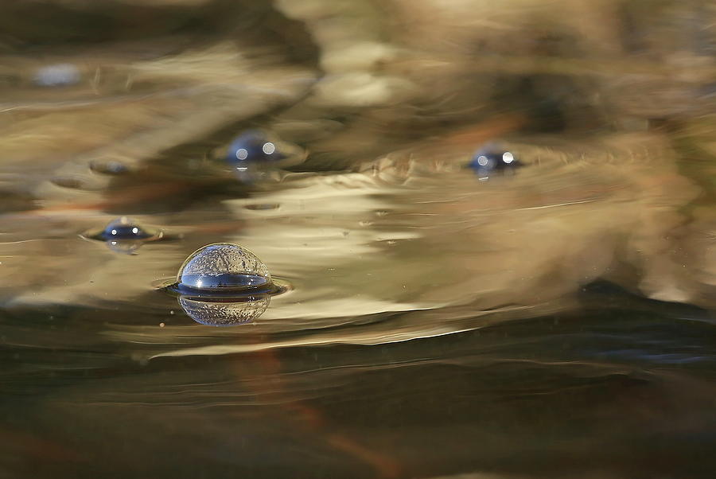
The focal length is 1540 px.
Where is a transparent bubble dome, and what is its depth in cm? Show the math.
Position in the image: (223, 270)
Edge pixels: (179, 270), (267, 269)
Apparent size = sqrt((267 - 179)^2 + (270 - 269)^2) = 88 px
Real size ≈ 1.2 cm
Depth = focal length * real size / apparent size = 1540 * 1.2 / 88 = 21.0 cm
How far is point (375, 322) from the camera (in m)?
0.196
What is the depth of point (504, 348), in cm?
18.6
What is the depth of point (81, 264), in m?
0.223
